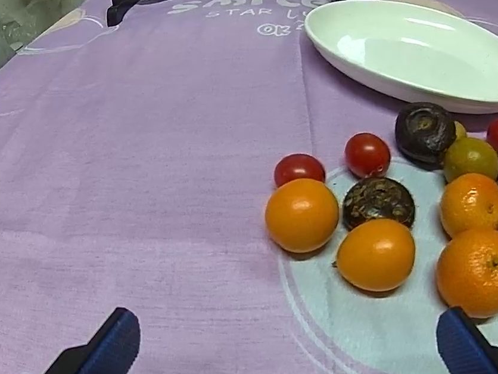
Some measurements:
Q1. I'm curious, is the round orange fruit seen at x=377, y=253 narrower than 2.4 centimetres? True or false?
A1. False

Q2. Seen from the camera, does the round white ceramic plate seen at x=404, y=51 appear closer or farther than the smooth orange fruit seen at x=481, y=266?
A2. Farther

Q3. The round orange fruit seen at x=377, y=253 is the destination. Which way should the smooth orange fruit seen at x=481, y=266 be pushed: left or right?
A3. Left

Q4. Image-space vertical direction needed to move the round white ceramic plate seen at x=404, y=51 onto the smooth orange fruit seen at x=481, y=266: up or down?
A4. Down

Q5. From where the camera sits, is the round white ceramic plate seen at x=404, y=51 farther or closer than the round orange fruit seen at x=377, y=253?
A5. Farther

Q6. To put the round white ceramic plate seen at x=404, y=51 at the round orange fruit seen at x=377, y=253, which way in the frame must it move? Answer with up or down.
A6. Down

